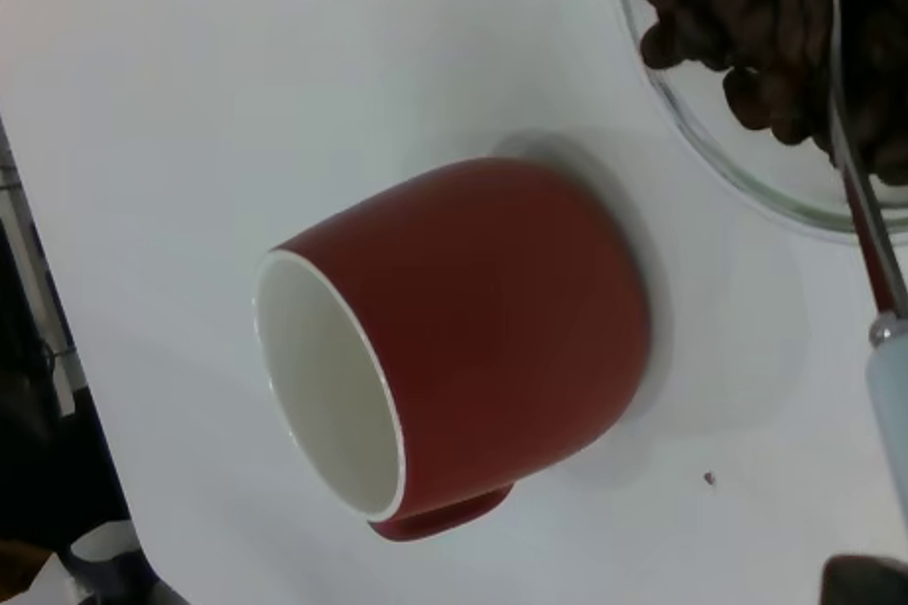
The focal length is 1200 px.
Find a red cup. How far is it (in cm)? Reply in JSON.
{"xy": [454, 328], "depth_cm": 30.3}
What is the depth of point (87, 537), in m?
2.427
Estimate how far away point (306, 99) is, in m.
0.477
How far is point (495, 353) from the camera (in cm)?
30.7
